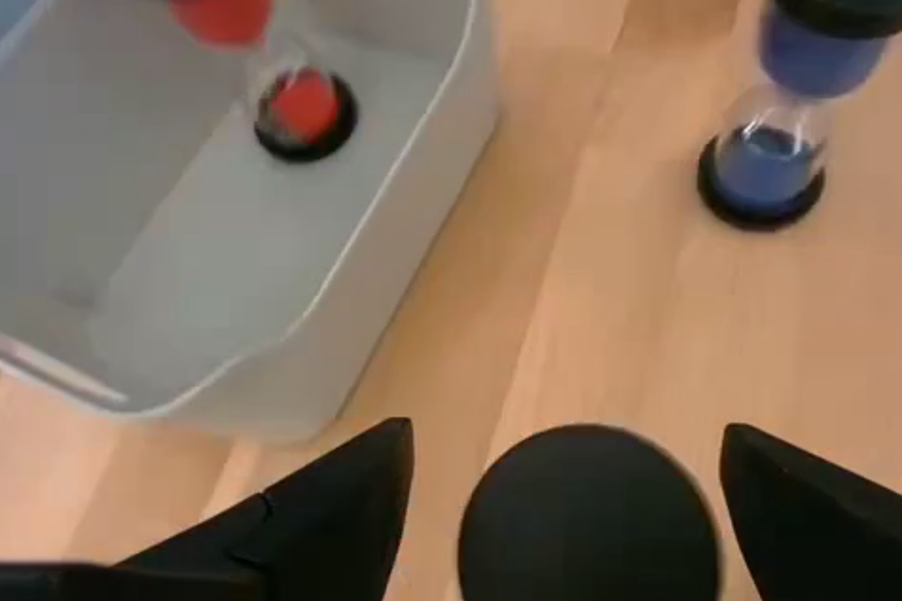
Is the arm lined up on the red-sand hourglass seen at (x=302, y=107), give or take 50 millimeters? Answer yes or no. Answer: no
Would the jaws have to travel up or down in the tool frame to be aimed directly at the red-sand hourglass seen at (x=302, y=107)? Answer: In the gripper's own frame, the vertical direction toward the red-sand hourglass seen at (x=302, y=107) is up.
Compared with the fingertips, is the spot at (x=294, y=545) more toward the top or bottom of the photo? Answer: The spot at (x=294, y=545) is nearer the bottom of the photo than the fingertips.
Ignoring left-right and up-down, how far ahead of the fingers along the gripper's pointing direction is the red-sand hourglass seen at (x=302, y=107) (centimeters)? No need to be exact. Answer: The along-axis distance from the fingertips to the red-sand hourglass seen at (x=302, y=107) works out to 18 centimeters.
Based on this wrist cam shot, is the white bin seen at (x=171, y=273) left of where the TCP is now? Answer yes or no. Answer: yes
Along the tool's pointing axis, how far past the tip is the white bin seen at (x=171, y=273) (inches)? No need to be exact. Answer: Measured along the approach axis, the fingertips are short of the white bin seen at (x=171, y=273) by 6 inches.
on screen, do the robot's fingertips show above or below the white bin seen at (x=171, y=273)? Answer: In the image, the robot's fingertips are below the white bin seen at (x=171, y=273).
